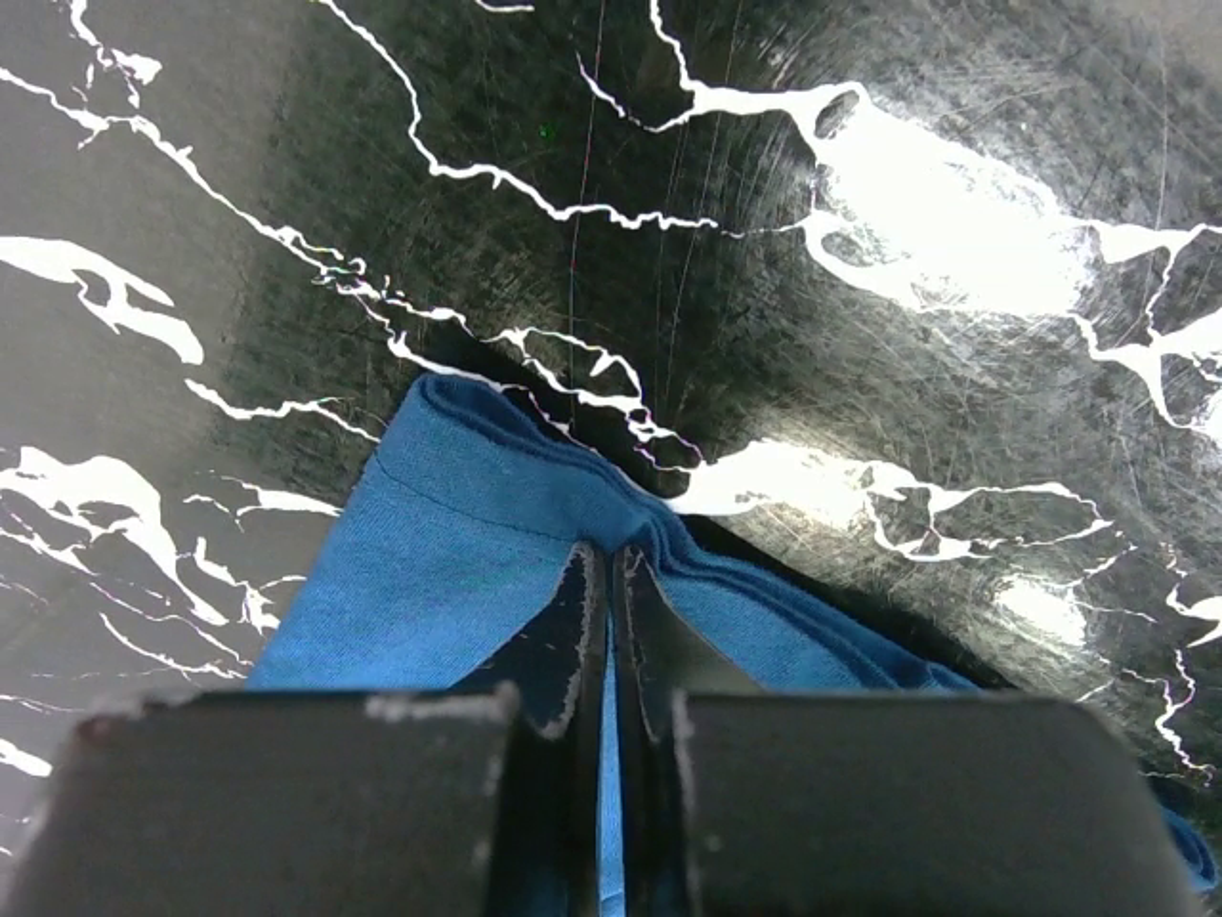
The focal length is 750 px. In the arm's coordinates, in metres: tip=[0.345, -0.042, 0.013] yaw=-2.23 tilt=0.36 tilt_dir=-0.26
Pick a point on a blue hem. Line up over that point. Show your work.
Blue hem: pixel (497, 478)
Going straight down, the gripper lands at: (613, 546)
Offset right in the image: about -0.020 m
Offset up in the image: about 0.021 m
Image right, in the arm's axes = (cos(yaw), sin(yaw)) = (cos(-2.23), sin(-2.23)) = (-0.612, -0.790)
Image up, in the arm's axes = (-sin(yaw), cos(yaw)) = (0.790, -0.612)
Move = offset right * image right + offset up * image up = -0.020 * (-0.612, -0.790) + 0.021 * (0.790, -0.612) = (0.029, 0.003) m
Goal = tip + move = (0.345, -0.042) + (0.029, 0.003) = (0.374, -0.039) m
Length of the move = sqrt(0.029^2 + 0.003^2) = 0.029 m
Lined up before moving (within 0.02 m)? 0.029 >= 0.02, so no
